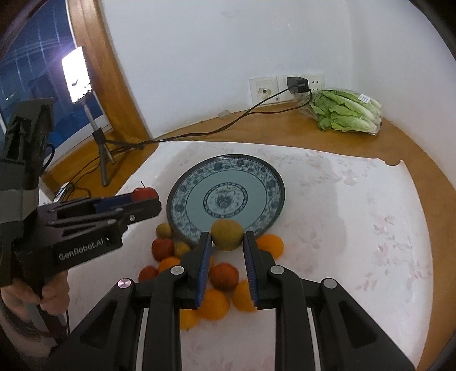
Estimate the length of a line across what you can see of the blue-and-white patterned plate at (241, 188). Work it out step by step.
Actual size ~ 17.4 cm
Edges: (166, 207), (284, 189)
Size in the image = sqrt((284 - 166)**2 + (207 - 189)**2) = 119 px
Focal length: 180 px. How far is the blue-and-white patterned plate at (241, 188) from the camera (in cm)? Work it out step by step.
Depth = focal length * actual size / size in the image = 180 * 17.4 / 119 = 26.3 cm
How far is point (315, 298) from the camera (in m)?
0.062
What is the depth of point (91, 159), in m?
0.456
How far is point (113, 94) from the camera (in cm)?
35.1
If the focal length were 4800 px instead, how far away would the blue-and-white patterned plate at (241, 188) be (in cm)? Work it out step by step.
Depth = focal length * actual size / size in the image = 4800 * 17.4 / 119 = 701.8 cm
